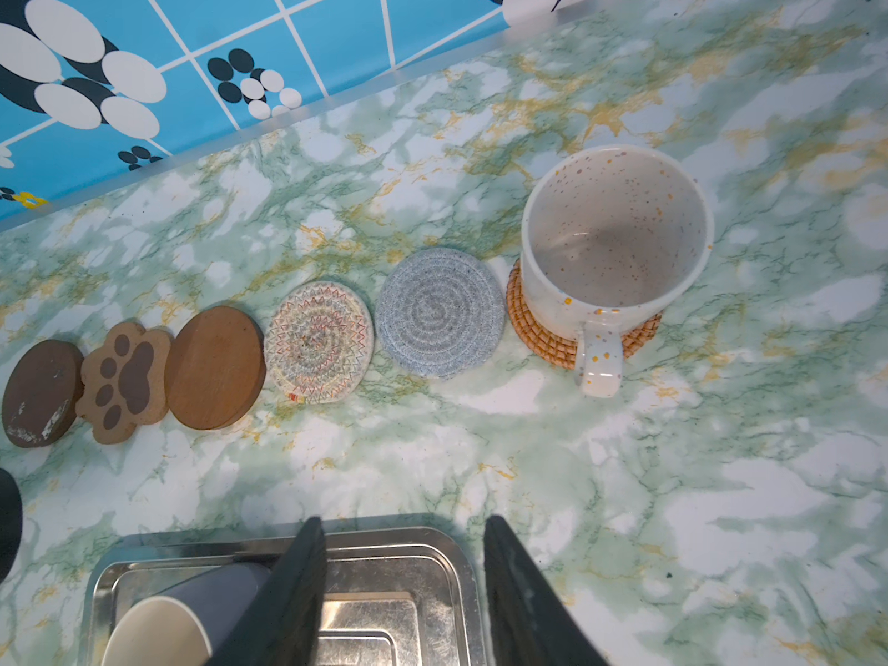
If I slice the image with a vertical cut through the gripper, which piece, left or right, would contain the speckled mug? right
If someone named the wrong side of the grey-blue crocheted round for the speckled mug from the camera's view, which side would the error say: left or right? left
